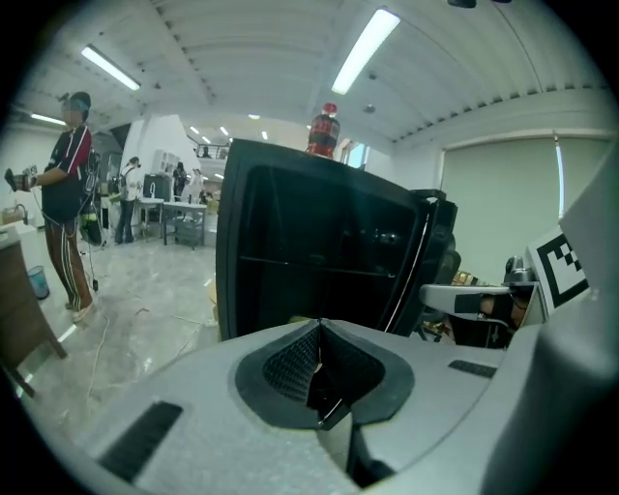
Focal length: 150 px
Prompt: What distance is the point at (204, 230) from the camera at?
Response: Approx. 2336 millimetres

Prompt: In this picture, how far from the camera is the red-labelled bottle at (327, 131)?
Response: Approx. 234 millimetres

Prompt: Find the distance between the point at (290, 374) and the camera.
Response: Approx. 72 millimetres

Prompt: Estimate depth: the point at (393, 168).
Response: Approx. 2580 millimetres

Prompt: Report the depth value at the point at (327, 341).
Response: Approx. 93 millimetres

